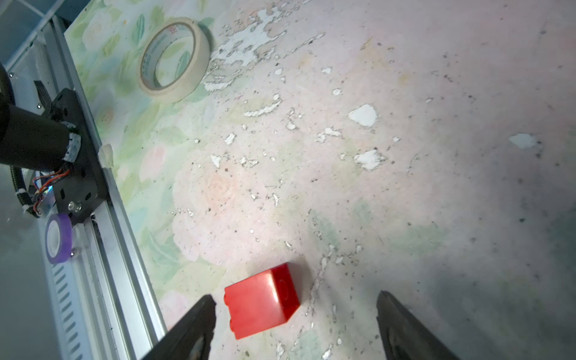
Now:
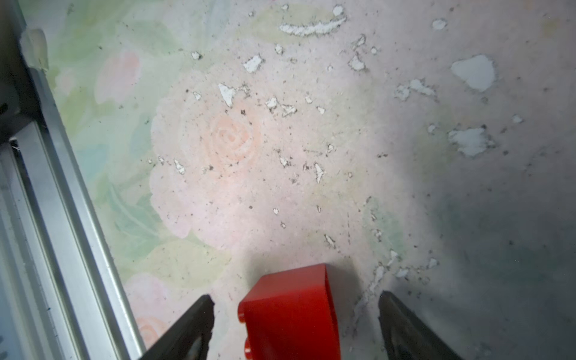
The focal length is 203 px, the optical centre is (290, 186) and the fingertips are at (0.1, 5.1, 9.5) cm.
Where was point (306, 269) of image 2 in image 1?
[274, 268]
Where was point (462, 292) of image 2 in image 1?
[383, 267]
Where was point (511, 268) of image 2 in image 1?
[413, 242]
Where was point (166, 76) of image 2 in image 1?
[180, 157]
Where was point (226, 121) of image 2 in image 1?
[217, 177]
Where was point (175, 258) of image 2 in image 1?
[190, 276]
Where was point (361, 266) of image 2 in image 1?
[311, 260]
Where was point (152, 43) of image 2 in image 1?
[171, 138]
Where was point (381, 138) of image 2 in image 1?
[312, 169]
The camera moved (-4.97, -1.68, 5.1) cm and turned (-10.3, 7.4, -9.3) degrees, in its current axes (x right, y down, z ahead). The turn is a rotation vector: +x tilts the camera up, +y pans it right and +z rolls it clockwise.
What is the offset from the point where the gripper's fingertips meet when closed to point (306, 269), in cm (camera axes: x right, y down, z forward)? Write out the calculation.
Same point in image 1: (274, 268)
Lens distortion: small
Corrected for the turn = (274, 268) rotated by (10.3, -7.4, 9.3) degrees = (239, 224)
Shift in x = 239 − 306 = -67 px
Pixels from centre = 239 − 290 = -51 px
Depth = (focal length × move right − pixels from centre × move ahead) / shift = (203 × (-4.97) − (-51) × 5.1) / (-67) = (-1008.91 − (-260.1)) / (-67) = -748.81 / (-67) = 11.2 cm
Right of the camera ≈ 0.9 cm
Down from the camera ≈ 4.3 cm
From the fingertips = (right, down, depth) − fingertips = (0.9, 4.3, 11.2) − (0.1, 5.1, 9.5) = (0.8, -0.8, 1.7) cm
If I closed now, would that point be between the fingertips? no
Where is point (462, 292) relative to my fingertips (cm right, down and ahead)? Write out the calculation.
Same point in image 1: (383, 267)
Lens distortion: small
Corrected for the turn = (383, 267) rotated by (10.3, -7.4, 9.3) degrees = (339, 235)
Shift in x = 339 − 462 = -123 px
Pixels from centre = 339 − 290 = 49 px
Depth = (focal length × move right − pixels from centre × move ahead) / shift = (203 × (-4.97) − 49 × 5.1) / (-123) = (-1008.91 − 249.9) / (-123) = -1258.81 / (-123) = 10.2 cm
Right of the camera ≈ 8.7 cm
Down from the camera ≈ 5.0 cm
From the fingertips = (right, down, depth) − fingertips = (8.7, 5.0, 10.2) − (0.1, 5.1, 9.5) = (8.6, -0.1, 0.7) cm
If I closed now, would that point be between the fingertips? no
